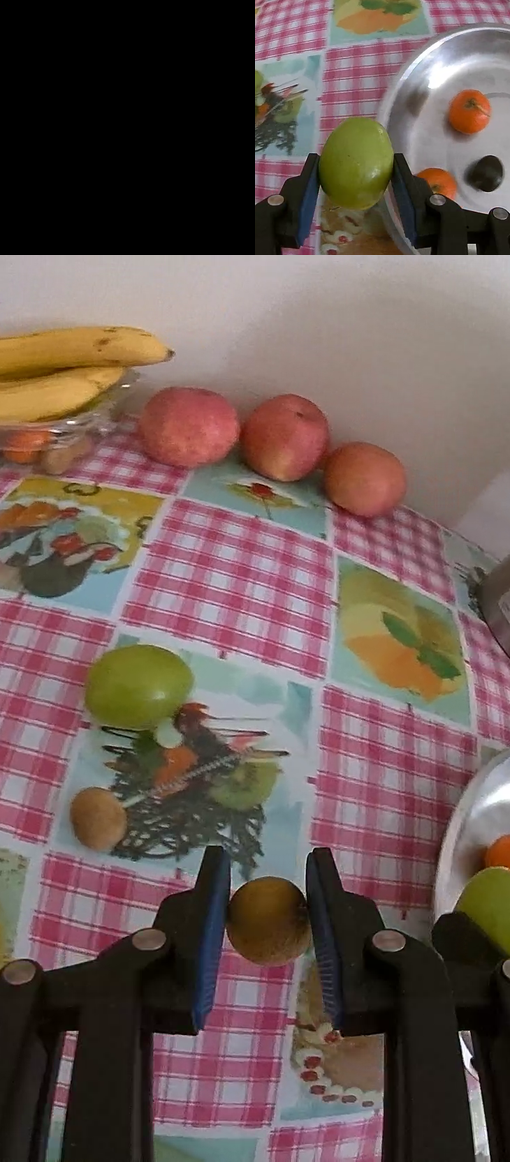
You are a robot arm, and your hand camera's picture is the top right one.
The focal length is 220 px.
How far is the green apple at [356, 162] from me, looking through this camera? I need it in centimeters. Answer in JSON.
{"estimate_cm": 9.9}
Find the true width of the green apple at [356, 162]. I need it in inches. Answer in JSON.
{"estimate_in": 1.5}
